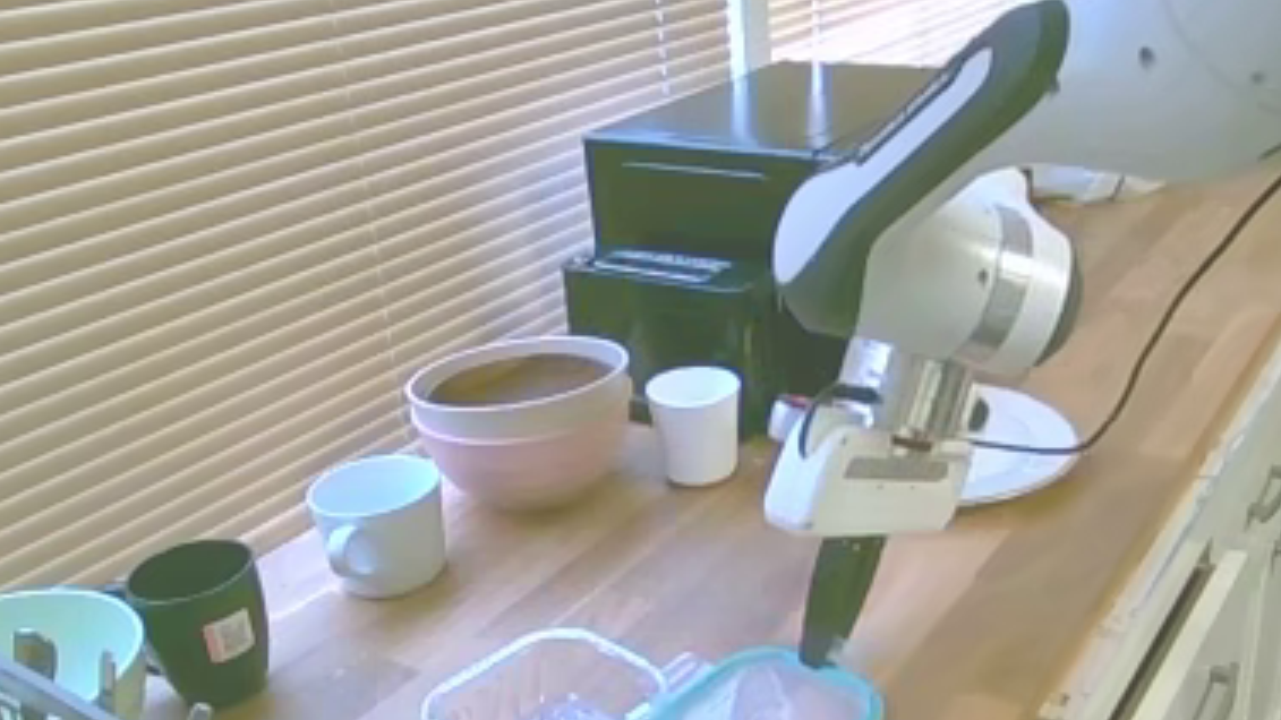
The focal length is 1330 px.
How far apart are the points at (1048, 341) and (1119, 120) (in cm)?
19.8
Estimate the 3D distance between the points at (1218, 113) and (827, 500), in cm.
35.3
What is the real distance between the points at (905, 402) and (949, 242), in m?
0.138
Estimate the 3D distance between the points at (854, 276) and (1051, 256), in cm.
12.0
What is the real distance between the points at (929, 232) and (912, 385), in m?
0.135
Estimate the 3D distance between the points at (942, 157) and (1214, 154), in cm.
12.5
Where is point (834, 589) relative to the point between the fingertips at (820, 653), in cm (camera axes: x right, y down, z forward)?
0.8, -4.7, -2.5
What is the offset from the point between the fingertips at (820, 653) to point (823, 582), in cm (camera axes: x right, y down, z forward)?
0.1, -5.1, -2.1
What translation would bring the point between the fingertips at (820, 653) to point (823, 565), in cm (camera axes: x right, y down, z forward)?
0.1, -6.3, -2.3
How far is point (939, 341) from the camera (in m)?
0.761
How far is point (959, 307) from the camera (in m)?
0.746
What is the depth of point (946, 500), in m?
0.958
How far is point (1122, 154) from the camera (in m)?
0.598
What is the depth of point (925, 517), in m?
0.942
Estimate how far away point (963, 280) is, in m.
0.741
